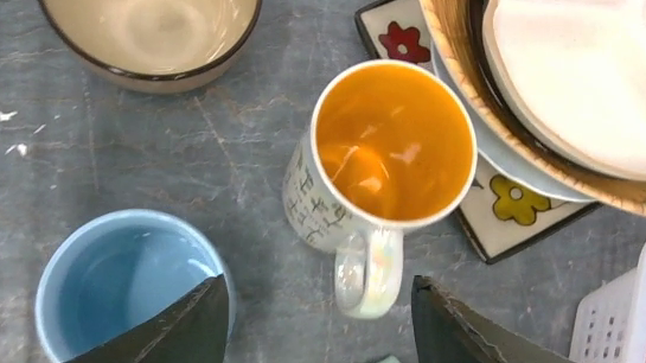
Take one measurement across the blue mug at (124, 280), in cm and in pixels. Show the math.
Actual size ≈ 8.8 cm
Edges: (36, 296), (223, 263)
Size in pixels = sqrt((223 - 36)^2 + (296 - 263)^2) = 190 px
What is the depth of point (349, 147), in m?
0.357
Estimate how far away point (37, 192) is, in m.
0.327
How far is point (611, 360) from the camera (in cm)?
31.4
